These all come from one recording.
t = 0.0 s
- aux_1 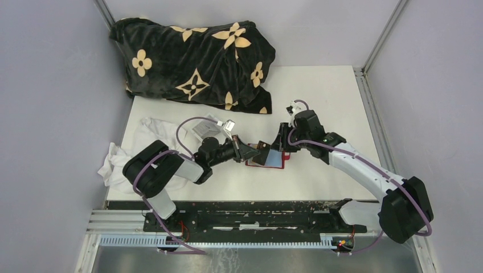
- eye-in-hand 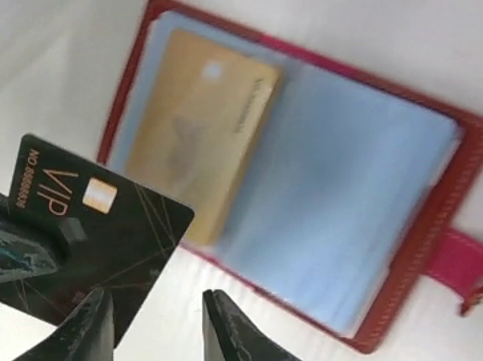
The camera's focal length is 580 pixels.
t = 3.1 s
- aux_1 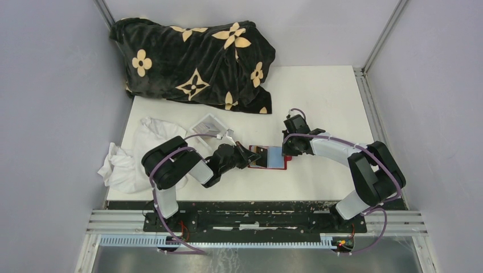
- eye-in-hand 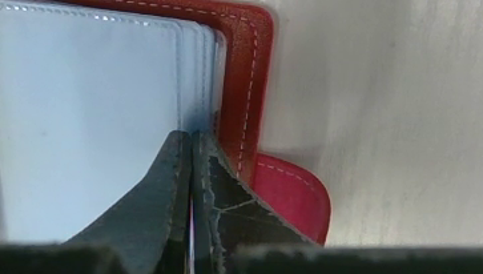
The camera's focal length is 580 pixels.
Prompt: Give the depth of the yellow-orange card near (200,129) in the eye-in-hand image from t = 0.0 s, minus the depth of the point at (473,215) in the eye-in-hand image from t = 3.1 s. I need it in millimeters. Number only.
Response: 101

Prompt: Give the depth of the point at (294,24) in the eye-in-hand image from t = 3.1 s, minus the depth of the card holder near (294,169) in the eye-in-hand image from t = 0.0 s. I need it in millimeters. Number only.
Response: -106

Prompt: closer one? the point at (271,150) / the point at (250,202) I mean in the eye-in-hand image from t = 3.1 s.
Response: point at (250,202)

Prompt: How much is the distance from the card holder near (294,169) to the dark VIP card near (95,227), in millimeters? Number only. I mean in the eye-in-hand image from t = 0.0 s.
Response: 97

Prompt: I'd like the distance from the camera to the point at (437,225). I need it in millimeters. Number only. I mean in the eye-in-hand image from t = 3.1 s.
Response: 160

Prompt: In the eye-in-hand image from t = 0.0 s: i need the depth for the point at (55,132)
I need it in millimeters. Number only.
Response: 302

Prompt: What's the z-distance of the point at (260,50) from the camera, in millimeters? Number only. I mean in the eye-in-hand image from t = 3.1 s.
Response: 142

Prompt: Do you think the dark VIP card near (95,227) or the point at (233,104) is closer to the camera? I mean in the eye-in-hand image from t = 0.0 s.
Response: dark VIP card near (95,227)

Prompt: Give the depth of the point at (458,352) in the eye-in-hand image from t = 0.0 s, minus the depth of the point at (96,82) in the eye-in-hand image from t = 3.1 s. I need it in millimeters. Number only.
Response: 87

